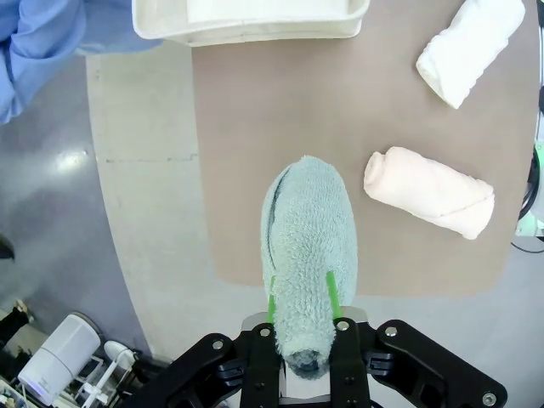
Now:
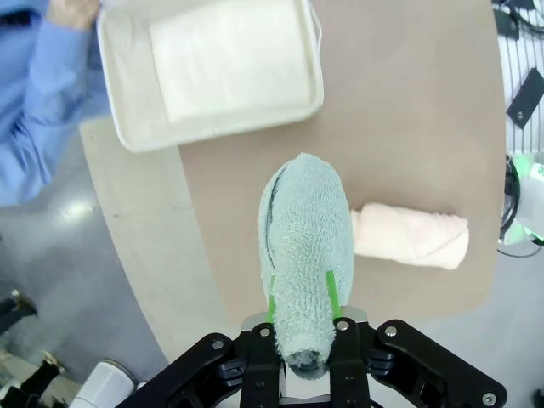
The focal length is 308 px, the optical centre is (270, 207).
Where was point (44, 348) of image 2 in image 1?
[17, 295]
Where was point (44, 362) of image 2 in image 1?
[15, 309]
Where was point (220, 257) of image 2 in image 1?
[216, 189]
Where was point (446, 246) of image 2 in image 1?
[470, 209]
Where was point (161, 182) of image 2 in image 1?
[161, 130]
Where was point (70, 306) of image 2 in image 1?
[48, 252]
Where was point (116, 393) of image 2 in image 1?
[81, 348]
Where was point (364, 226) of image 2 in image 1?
[388, 167]
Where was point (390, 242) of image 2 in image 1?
[414, 191]
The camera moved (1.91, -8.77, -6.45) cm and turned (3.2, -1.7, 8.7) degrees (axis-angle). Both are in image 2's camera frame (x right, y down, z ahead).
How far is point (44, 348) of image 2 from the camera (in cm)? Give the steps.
Match in image 1: (17, 295)
Lens distortion: too large to triangulate
Estimated depth ≈ 260.2 cm
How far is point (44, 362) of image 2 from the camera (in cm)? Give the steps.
Match in image 1: (15, 309)
Lens distortion: too large to triangulate
Estimated depth ≈ 264.3 cm
